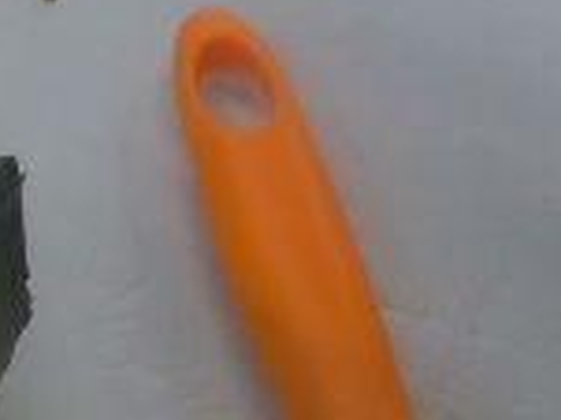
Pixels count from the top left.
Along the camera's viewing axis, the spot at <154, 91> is 0.176 metres out.
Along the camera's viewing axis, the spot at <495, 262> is 0.158 metres out.
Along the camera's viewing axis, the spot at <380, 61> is 0.183 metres out.
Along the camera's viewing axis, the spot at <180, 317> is 0.149 metres out.
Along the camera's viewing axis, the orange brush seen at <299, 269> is 0.145 metres out.
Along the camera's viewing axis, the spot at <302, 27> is 0.187 metres out.
